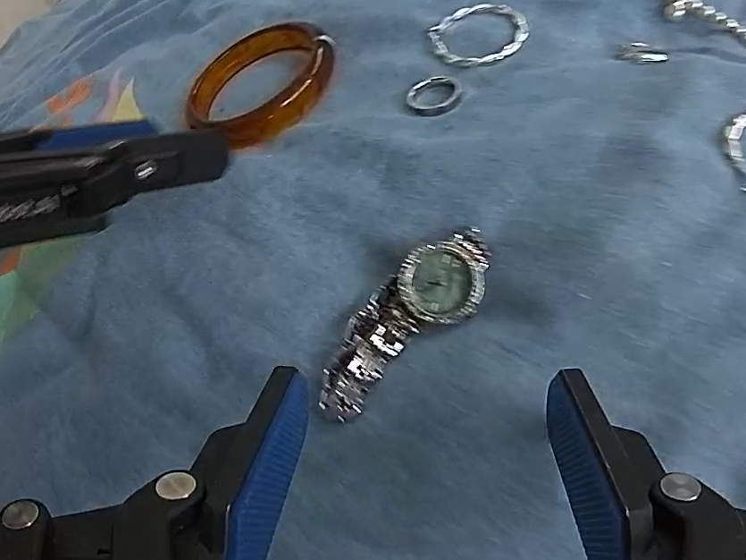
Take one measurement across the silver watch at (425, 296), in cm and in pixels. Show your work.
Physical span ≈ 6.3 cm
Edges: (321, 389), (484, 245)
Span in the image = sqrt((484 - 321)^2 + (389 - 245)^2) = 217 px
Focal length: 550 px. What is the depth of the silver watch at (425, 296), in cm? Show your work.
Depth = focal length * physical span / span in the image = 550 * 6.3 / 217 = 16.0 cm
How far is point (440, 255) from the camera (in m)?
0.164
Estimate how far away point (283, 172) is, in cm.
20.4
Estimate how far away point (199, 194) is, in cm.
21.0
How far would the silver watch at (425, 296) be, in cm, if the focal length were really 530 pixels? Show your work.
Depth = focal length * physical span / span in the image = 530 * 6.3 / 217 = 15.4 cm
